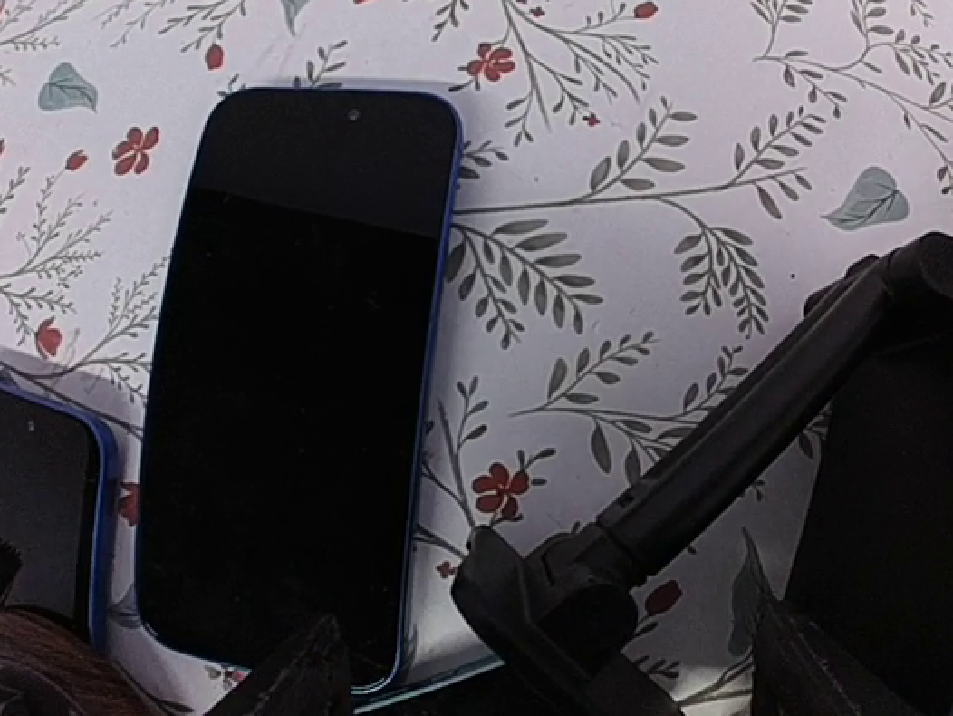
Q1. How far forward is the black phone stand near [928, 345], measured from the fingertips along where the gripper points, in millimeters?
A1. 34 millimeters.

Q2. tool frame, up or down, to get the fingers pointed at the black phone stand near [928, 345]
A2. Up.

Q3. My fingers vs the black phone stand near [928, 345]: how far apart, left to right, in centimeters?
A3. Right 7.7 centimeters.

